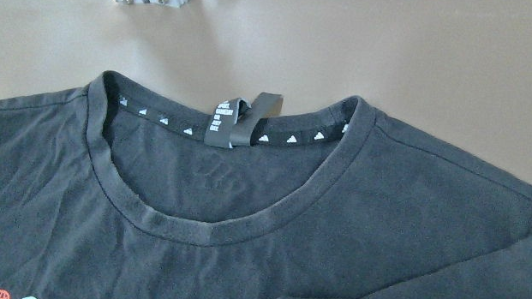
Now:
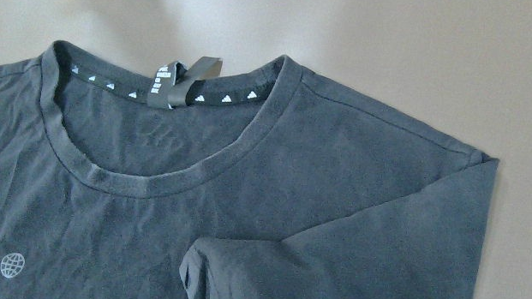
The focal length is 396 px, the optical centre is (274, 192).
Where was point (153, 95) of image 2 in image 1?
[213, 133]
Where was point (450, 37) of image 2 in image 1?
[526, 81]
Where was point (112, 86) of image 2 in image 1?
[166, 122]
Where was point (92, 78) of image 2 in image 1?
[143, 111]
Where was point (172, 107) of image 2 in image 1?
[233, 146]
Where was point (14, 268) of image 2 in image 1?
out of view
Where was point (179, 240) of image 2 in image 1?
[246, 294]
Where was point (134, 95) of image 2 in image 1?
[190, 132]
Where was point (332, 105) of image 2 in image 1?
[408, 150]
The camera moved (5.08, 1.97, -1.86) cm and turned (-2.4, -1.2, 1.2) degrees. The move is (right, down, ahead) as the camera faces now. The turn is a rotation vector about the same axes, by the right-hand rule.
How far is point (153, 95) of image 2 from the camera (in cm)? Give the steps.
Same point in image 1: (213, 133)
Lens distortion: small
With the camera's turn undone = (213, 133) rotated by (2.4, 1.2, -1.2) degrees = (220, 117)
Shift in x = 220 − 153 = 67 px
Pixels from centre = 220 − 274 = -54 px
Depth = (focal length × move right − pixels from centre × move ahead) ÷ shift = (396 × 5.08 − (-54) × (-1.86)) ÷ 67 = (2011.68 − 100.44) ÷ 67 = 1911.24 ÷ 67 = 28.5 cm
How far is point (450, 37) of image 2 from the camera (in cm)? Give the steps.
Same point in image 1: (526, 81)
Lens distortion: small
With the camera's turn undone = (526, 81) rotated by (2.4, 1.2, -1.2) degrees = (539, 56)
Shift in x = 539 − 450 = 89 px
Pixels from centre = 539 − 274 = 265 px
Depth = (focal length × move right − pixels from centre × move ahead) ÷ shift = (396 × 5.08 − 265 × (-1.86)) ÷ 89 = (2011.68 − (-492.9)) ÷ 89 = 2504.58 ÷ 89 = 28.1 cm
